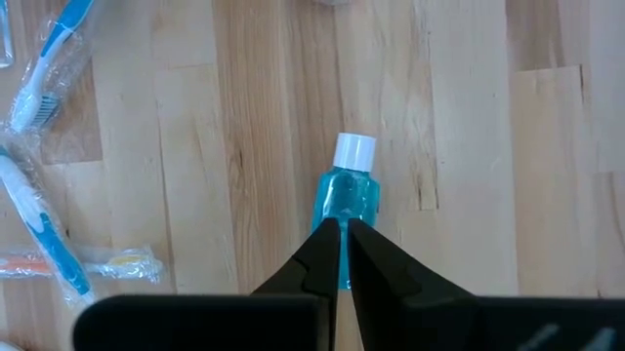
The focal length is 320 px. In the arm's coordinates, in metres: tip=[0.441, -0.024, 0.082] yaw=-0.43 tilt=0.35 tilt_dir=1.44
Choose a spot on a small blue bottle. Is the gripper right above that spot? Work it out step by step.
Small blue bottle: pixel (348, 191)
Spot straight below the gripper: (344, 206)
Error right in the image ≈ 0.003 m
Error up in the image ≈ 0.008 m
Image right, in the arm's axes = (cos(yaw), sin(yaw)) = (cos(-0.43), sin(-0.43)) = (0.909, -0.417)
Image up, in the arm's axes = (-sin(yaw), cos(yaw)) = (0.417, 0.909)
Move = error right × image right + error up × image up = 0.003 × (0.909, -0.417) + 0.008 × (0.417, 0.909) = (0.006, 0.006) m
Target = tip + move = (0.441, -0.024) + (0.006, 0.006) = (0.447, -0.018) m
Distance to move = √(0.006² + 0.006²) = 0.008 m
Lined up (within 0.02 m)? 0.008 < 0.02, so yes
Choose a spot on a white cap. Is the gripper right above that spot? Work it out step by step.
White cap: pixel (354, 154)
Spot straight below the gripper: (344, 206)
Error right in the image ≈ 0.006 m
Error up in the image ≈ 0.029 m
Image right, in the arm's axes = (cos(yaw), sin(yaw)) = (cos(-0.43), sin(-0.43)) = (0.909, -0.417)
Image up, in the arm's axes = (-sin(yaw), cos(yaw)) = (0.417, 0.909)
Move = error right × image right + error up × image up = 0.006 × (0.909, -0.417) + 0.029 × (0.417, 0.909) = (0.018, 0.024) m
Target = tip + move = (0.441, -0.024) + (0.018, 0.024) = (0.459, 0.000) m
Distance to move = √(0.018² + 0.024²) = 0.030 m
Lined up (within 0.02 m)? 0.030 ≥ 0.02, so no
